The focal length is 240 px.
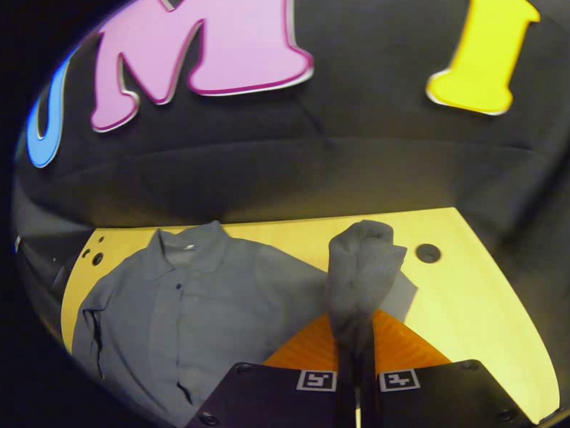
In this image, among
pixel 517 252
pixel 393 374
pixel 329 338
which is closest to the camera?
pixel 393 374

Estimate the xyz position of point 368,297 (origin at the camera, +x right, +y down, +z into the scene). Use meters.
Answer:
(0.051, 0.062, 0.134)

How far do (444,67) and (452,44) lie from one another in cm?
4.4

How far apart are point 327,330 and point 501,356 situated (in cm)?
31.8

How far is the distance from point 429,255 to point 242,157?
1.232 feet

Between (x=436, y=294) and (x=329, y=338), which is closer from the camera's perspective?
(x=329, y=338)

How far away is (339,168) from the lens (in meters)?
0.356

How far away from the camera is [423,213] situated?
0.454m

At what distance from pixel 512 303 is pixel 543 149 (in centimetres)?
40.0

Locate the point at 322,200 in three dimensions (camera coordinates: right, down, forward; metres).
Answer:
(0.069, -0.029, 0.426)

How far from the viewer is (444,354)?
207mm

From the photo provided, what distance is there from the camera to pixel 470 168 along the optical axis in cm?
33.2

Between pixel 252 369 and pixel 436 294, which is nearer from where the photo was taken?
pixel 252 369

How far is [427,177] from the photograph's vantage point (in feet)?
1.190

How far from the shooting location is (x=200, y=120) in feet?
0.920

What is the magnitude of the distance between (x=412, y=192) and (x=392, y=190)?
0.153ft

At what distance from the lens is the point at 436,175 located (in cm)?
35.6

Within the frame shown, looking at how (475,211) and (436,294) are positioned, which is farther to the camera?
(475,211)

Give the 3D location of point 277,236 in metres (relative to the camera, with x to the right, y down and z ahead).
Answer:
(-0.017, 0.051, 0.476)

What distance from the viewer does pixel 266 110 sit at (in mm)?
273

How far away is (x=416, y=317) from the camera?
272mm

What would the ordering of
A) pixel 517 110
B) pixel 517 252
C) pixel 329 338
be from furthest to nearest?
1. pixel 517 252
2. pixel 517 110
3. pixel 329 338

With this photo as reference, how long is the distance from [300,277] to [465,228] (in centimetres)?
37.2
